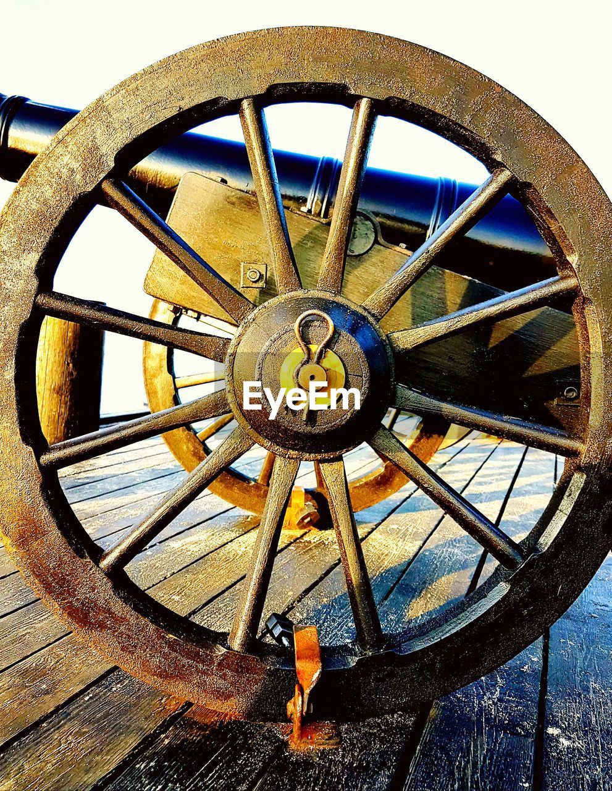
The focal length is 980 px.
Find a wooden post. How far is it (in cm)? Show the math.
Pixel: (68, 378)
Edges: (68, 438), (70, 321)
Span in the image = √((70 - 68)² + (438 - 321)²) = 117 px
Physical span ≈ 58.2 cm
Depth = focal length · physical span / span in the image = 980 · 58.2 / 117 = 487.5 cm
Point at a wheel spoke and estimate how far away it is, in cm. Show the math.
Pixel: (347, 195)
Edges: (327, 290), (368, 99)
Span in the image = √((368 - 327)² + (290 - 99)²) = 195 px
Physical span ≈ 47.7 cm
Depth = focal length · physical span / span in the image = 980 · 47.7 / 195 = 239.7 cm
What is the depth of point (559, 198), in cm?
231.6
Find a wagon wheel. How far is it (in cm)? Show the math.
Pixel: (259, 486)
Edges: (147, 396), (401, 486)
Span in the image = √((401 - 147)² + (486 - 396)²) = 269 px
Physical span ≈ 102.0 cm
Depth = focal length · physical span / span in the image = 980 · 102.0 / 269 = 371.6 cm
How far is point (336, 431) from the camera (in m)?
2.388
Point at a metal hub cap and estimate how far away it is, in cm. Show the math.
Pixel: (306, 359)
Edges: (265, 304), (357, 445)
Span in the image = √((357 - 265)² + (445 - 304)²) = 168 px
Physical span ≈ 40.8 cm
Depth = focal length · physical span / span in the image = 980 · 40.8 / 168 = 238.0 cm
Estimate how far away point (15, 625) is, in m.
2.788
